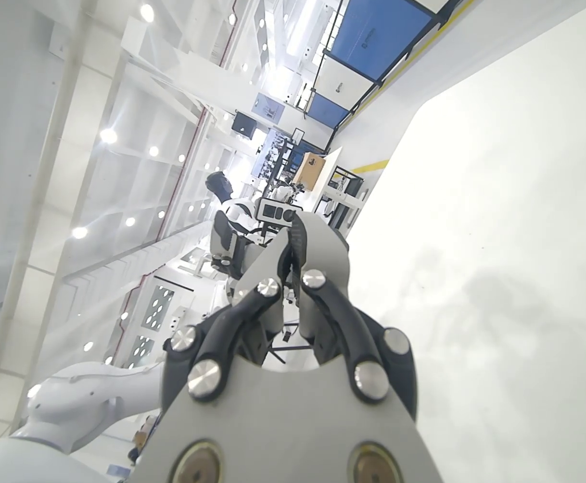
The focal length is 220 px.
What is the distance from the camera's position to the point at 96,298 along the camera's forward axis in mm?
4126

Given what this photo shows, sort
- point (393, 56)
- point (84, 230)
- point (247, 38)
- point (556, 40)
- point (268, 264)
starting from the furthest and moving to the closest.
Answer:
1. point (247, 38)
2. point (84, 230)
3. point (393, 56)
4. point (556, 40)
5. point (268, 264)

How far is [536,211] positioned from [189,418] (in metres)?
0.31

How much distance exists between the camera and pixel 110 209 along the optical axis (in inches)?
149.98

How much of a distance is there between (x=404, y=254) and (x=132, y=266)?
17.652 ft

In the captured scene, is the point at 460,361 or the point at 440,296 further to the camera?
the point at 440,296

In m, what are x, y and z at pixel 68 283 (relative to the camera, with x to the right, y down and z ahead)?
(-3.370, 0.607, 3.561)

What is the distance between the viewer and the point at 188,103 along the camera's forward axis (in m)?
4.15

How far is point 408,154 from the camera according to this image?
467 mm

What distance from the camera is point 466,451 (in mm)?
194

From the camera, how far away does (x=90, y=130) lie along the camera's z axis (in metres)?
2.63

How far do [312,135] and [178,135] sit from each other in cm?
282.1

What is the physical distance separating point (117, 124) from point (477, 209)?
4374mm

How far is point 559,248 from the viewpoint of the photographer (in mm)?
170

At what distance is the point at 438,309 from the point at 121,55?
150.30 inches

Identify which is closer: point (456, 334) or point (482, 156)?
point (456, 334)

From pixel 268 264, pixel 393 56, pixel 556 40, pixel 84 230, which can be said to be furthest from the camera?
pixel 84 230

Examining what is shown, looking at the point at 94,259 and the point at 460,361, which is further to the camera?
the point at 94,259

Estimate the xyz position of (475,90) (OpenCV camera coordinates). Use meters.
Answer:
(0.310, -0.257, 0.322)

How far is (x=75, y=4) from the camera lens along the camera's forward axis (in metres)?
2.13

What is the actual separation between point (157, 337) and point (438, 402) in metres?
6.21

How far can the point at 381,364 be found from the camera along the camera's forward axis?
2.46 inches

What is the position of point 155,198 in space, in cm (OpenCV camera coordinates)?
(-284.9, -92.0, 463.4)
